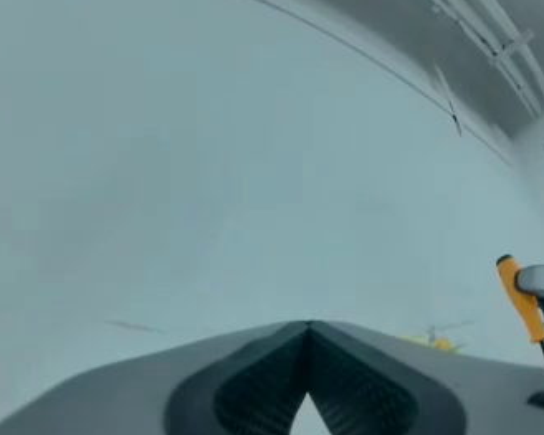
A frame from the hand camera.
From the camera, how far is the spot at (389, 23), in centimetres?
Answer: 125.7 centimetres.
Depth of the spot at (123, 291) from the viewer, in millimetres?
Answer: 345 millimetres.
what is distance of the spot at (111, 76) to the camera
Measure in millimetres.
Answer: 432 millimetres.
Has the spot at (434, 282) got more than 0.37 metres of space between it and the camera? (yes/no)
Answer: Yes.
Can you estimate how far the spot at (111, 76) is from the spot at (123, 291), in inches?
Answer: 16.4 inches.
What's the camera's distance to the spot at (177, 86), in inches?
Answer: 19.1 inches.
